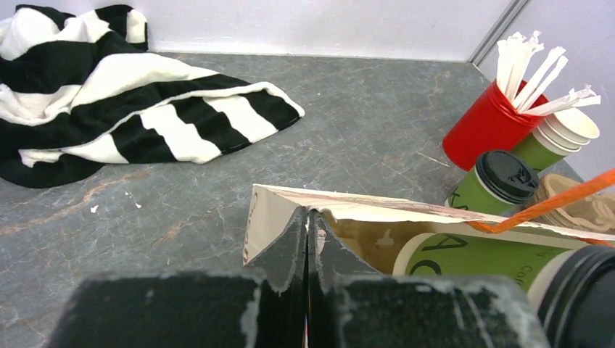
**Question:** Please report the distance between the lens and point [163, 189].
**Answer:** 41.5 centimeters.

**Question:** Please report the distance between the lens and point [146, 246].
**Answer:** 36.7 centimeters.

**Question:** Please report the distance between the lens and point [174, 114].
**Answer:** 47.7 centimeters.

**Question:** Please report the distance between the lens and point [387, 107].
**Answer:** 65.7 centimeters.

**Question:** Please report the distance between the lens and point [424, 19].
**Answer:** 75.4 centimeters.

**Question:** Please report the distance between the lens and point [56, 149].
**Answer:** 37.5 centimeters.

